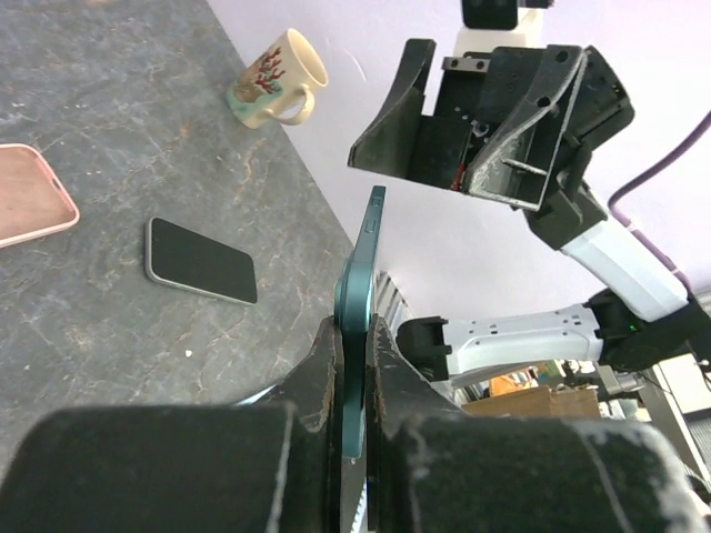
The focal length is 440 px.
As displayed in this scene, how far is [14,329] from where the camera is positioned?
304 millimetres

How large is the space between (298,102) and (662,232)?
0.651 m

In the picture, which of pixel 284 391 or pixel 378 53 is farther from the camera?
pixel 378 53

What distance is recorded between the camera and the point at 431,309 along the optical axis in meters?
0.944

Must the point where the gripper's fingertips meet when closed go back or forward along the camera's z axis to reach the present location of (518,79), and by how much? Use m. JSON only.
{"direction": "forward", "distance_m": 0.137}

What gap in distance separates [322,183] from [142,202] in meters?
0.418

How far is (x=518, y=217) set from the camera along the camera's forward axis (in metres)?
0.803

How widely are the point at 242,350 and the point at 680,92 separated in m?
0.730

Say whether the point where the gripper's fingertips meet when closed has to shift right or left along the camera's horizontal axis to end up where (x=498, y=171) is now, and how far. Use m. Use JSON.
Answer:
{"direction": "right", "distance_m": 0.079}

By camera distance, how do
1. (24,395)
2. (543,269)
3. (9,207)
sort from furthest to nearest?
(543,269)
(9,207)
(24,395)

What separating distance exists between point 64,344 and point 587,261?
0.478 metres

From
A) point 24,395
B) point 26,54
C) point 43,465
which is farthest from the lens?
point 26,54

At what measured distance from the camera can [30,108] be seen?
0.382 metres

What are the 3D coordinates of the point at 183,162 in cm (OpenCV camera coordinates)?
(-21.5, -12.8, 52.3)

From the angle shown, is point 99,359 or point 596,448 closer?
point 596,448

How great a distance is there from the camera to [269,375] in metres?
0.502

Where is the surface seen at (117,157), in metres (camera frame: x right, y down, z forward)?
(-0.250, -0.114, 0.441)

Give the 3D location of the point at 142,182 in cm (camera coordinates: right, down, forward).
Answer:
(-23.1, -9.1, 45.6)

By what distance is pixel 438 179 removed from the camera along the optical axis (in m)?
0.321

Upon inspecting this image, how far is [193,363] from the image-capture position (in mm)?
419

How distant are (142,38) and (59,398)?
0.464m

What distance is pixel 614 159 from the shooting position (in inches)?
27.95

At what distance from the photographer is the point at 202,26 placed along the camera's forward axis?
0.692 metres

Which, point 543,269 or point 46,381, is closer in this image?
point 46,381

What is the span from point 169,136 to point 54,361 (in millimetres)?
307

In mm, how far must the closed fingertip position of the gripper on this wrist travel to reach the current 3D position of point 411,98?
210

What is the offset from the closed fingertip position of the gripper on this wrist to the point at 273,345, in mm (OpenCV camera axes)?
(-105, 75, 379)
